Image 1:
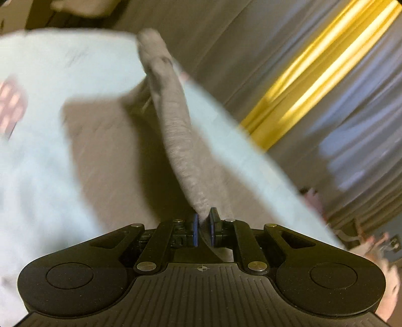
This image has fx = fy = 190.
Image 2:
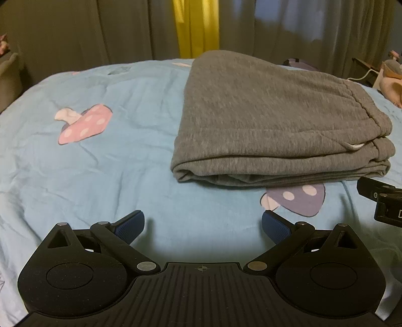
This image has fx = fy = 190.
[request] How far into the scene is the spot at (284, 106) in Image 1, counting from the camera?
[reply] 100.9 centimeters
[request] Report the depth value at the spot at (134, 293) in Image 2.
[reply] 4.6 centimeters
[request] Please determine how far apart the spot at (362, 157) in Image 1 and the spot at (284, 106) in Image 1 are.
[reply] 74.4 centimeters
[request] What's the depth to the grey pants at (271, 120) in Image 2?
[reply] 20.2 centimeters
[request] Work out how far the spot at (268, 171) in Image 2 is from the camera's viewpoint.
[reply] 17.3 centimeters
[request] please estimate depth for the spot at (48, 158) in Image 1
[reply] 16.8 centimeters
